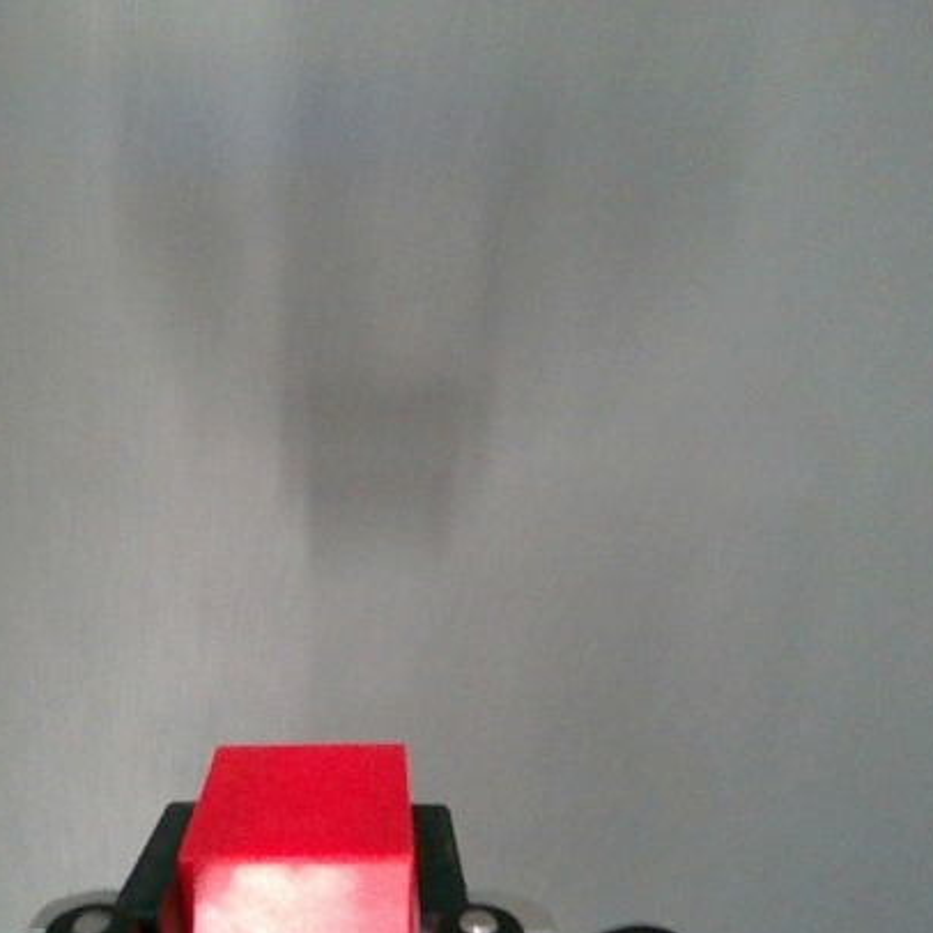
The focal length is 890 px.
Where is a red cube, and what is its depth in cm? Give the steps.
Pixel: (299, 892)
Edge pixels: (184, 896), (417, 896)
Apparent size = 417 - 184 = 233 px
Physical size ≈ 3.3 cm
Distance = focal length × physical size / apparent size = 890 × 3.3 / 233 = 12.6 cm
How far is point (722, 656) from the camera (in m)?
0.253
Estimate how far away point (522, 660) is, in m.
0.249
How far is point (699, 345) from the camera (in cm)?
22.7
